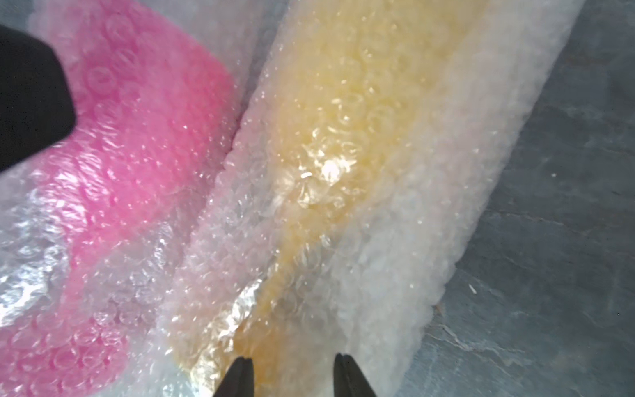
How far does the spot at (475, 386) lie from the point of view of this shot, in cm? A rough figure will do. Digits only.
15

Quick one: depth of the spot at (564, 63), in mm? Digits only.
169

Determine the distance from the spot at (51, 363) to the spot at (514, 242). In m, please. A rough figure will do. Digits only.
0.23

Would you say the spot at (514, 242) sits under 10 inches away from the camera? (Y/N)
Y

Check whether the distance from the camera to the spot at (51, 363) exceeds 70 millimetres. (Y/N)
Y

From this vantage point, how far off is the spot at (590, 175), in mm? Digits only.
162

